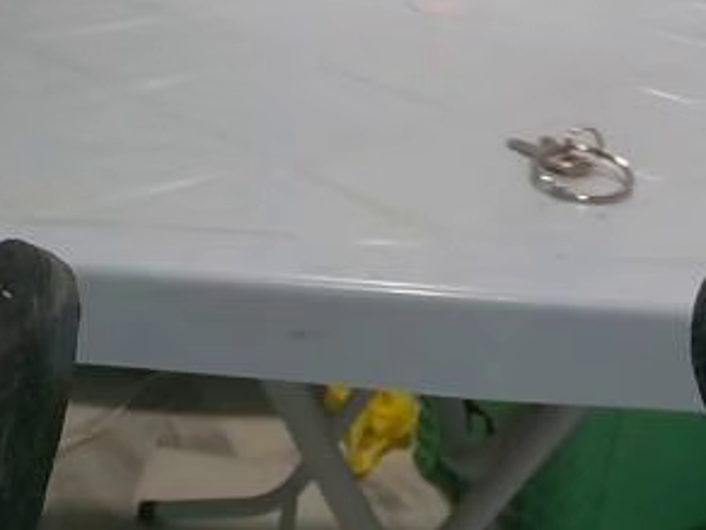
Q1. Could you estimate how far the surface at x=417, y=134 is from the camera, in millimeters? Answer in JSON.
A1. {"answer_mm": 447}

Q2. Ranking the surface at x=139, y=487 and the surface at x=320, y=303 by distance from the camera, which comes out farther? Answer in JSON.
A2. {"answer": "surface at x=139, y=487"}

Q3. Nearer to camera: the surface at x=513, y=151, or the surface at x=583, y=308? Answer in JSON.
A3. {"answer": "surface at x=583, y=308"}

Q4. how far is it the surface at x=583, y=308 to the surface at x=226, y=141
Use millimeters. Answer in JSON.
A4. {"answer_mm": 179}

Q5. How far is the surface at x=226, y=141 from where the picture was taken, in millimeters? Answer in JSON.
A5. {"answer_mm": 423}

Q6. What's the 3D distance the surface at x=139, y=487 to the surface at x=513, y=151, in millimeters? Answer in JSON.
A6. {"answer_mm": 943}

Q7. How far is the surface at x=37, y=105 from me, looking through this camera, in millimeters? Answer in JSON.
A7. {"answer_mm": 444}

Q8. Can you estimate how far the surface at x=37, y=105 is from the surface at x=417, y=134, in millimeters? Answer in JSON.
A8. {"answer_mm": 174}

